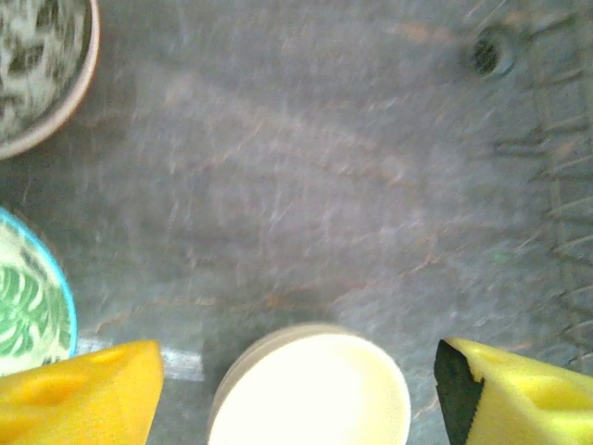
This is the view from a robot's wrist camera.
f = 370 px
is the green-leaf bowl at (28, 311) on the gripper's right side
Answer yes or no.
No.

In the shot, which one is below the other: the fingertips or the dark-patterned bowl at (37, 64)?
The fingertips.

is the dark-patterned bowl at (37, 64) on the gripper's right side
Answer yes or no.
No.

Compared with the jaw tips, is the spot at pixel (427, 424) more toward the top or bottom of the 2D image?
Bottom.

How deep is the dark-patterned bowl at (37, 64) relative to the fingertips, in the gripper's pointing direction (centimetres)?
11.2

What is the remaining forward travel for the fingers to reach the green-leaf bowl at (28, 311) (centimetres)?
6.8

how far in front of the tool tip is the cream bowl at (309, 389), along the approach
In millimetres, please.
107

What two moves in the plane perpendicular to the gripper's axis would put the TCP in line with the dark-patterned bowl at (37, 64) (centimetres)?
left by 12.1 / up by 6.5

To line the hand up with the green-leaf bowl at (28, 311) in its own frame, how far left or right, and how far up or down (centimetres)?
left by 13.0 / down by 4.3

